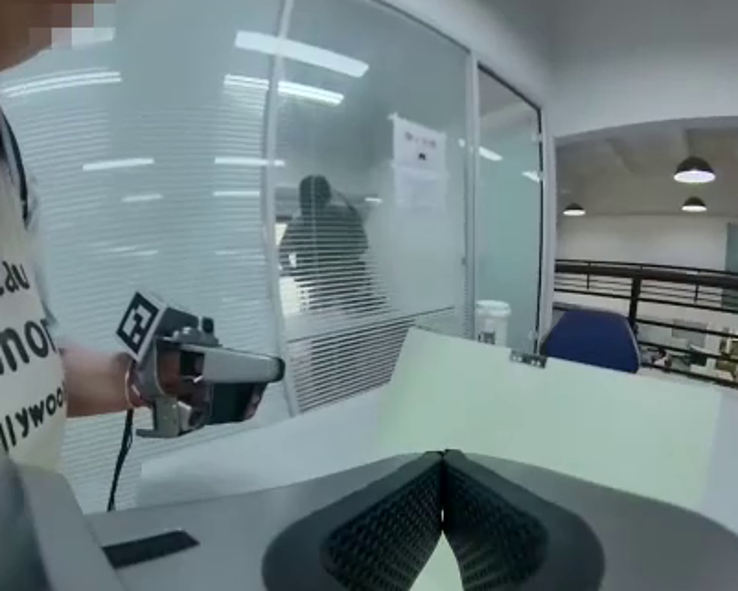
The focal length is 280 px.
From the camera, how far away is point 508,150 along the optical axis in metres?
1.677

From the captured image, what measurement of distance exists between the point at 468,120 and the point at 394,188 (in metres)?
0.721

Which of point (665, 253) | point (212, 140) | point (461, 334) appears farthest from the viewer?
point (665, 253)

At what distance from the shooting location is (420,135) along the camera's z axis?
1.281 metres

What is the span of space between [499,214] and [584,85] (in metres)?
1.532

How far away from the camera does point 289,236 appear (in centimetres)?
105.8

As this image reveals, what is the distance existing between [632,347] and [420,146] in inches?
53.80

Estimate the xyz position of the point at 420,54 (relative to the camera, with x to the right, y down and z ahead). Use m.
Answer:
(0.199, -1.272, 1.206)

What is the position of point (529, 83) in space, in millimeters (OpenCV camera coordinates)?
(1129, -1685, 1634)

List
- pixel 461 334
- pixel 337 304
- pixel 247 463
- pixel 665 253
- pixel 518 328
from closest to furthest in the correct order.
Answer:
pixel 247 463
pixel 337 304
pixel 461 334
pixel 518 328
pixel 665 253

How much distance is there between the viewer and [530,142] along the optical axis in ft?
5.972

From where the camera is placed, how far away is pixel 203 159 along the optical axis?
886 mm

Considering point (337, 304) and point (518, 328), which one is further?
point (518, 328)

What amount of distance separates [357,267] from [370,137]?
57.9 cm

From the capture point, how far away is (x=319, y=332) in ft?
3.806

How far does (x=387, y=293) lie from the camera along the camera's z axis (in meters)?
1.309

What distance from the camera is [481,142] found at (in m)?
1.516

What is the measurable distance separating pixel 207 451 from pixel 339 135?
1.137m

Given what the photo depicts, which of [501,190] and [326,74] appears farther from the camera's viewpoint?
[501,190]

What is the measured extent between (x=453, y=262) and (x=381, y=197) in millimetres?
562

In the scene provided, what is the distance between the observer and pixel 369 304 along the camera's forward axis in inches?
49.89

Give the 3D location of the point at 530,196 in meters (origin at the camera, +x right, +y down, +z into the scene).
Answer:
(1.240, -0.818, 1.890)
